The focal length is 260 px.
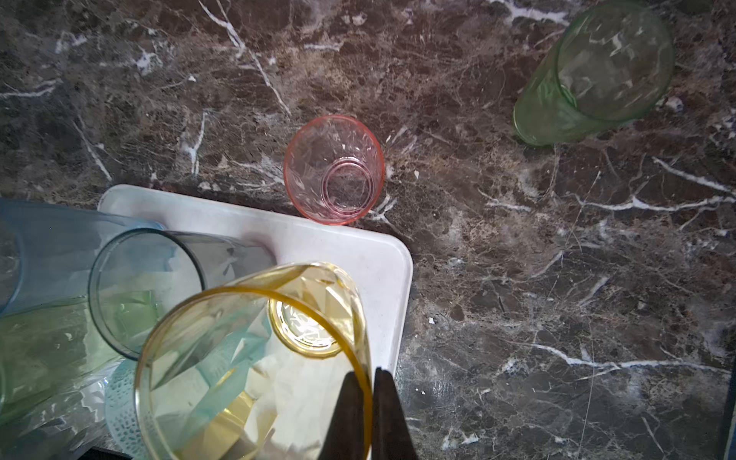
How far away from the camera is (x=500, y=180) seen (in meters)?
0.29

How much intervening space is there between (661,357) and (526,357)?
141mm

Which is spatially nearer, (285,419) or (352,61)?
(285,419)

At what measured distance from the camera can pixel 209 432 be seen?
0.355 ft

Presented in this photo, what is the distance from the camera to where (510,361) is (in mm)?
291

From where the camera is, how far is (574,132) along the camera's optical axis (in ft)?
0.72

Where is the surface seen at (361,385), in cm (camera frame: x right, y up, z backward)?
(-0.1, -4.6, -8.5)

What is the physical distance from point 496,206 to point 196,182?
35.4 cm

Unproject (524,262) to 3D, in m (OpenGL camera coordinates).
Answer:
(0.178, -0.026, -0.287)

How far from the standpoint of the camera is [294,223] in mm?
302

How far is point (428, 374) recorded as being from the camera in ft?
0.98

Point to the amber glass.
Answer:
(246,358)

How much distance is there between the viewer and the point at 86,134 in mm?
322

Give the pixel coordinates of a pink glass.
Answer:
(333,169)

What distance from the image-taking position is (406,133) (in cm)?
29.4

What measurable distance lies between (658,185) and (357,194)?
323 mm

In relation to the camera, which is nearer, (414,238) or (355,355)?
(355,355)

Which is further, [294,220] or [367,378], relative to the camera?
[294,220]

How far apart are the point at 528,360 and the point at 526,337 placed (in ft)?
0.08
